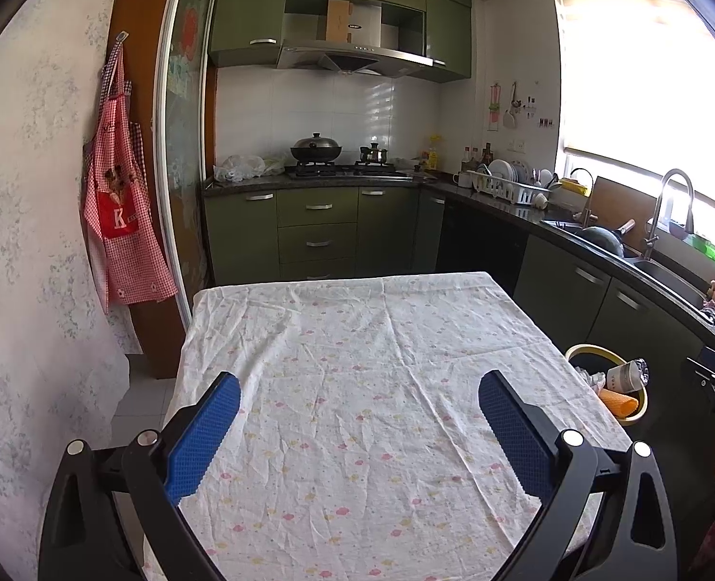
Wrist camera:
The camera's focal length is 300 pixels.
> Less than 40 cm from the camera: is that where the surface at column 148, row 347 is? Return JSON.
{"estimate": false}
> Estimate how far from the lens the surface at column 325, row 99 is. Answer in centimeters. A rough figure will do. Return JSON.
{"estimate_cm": 177}
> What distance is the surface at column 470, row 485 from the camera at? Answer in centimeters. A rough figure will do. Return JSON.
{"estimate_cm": 24}
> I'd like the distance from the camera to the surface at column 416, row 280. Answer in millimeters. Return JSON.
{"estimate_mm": 600}
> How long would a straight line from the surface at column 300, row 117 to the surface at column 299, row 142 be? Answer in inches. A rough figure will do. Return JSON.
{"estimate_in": 13}
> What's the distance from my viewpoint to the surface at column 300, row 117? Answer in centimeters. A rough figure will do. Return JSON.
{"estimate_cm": 178}
